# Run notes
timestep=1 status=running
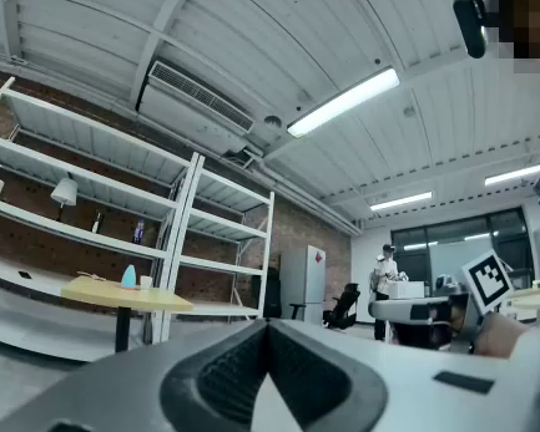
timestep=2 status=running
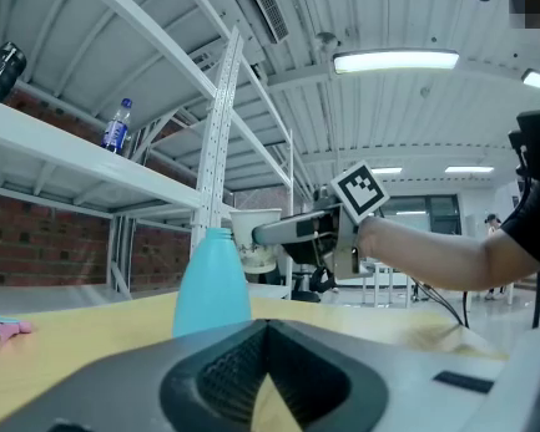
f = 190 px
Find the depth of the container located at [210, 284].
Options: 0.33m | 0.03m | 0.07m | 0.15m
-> 0.15m
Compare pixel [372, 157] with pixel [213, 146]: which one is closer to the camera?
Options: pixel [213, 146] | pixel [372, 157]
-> pixel [213, 146]
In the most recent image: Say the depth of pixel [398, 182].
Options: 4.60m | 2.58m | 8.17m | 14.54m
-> 4.60m
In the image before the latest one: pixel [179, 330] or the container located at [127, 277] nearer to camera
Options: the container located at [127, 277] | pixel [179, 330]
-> the container located at [127, 277]
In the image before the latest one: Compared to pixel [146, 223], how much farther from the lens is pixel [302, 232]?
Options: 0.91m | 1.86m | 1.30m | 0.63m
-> 1.86m
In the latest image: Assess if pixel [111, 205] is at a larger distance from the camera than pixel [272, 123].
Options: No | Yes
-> No
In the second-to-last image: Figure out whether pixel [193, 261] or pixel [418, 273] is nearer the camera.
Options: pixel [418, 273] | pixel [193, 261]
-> pixel [193, 261]
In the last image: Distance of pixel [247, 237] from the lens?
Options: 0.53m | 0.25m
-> 0.25m
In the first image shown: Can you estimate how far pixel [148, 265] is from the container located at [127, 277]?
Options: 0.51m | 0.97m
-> 0.97m
